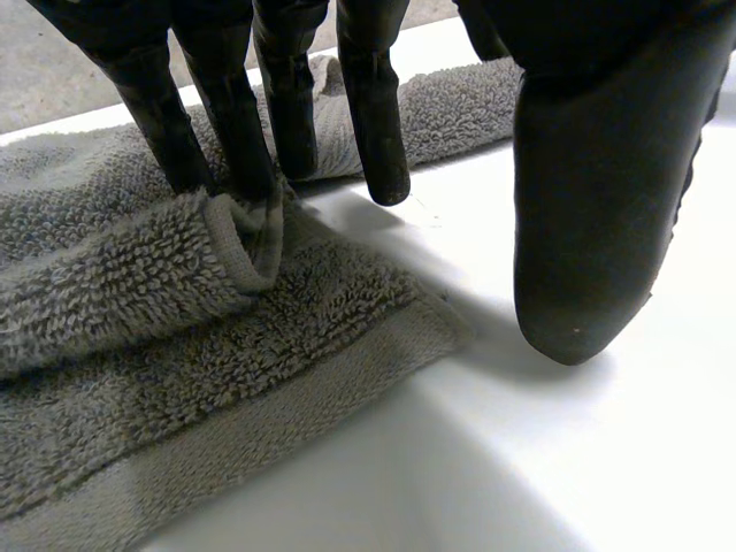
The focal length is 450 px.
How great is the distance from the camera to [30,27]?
488 millimetres

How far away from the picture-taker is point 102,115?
0.520m

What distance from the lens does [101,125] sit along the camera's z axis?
0.491 m

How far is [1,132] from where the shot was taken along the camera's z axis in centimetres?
50.6

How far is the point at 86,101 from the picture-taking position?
54.0 cm

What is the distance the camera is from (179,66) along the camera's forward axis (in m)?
0.581
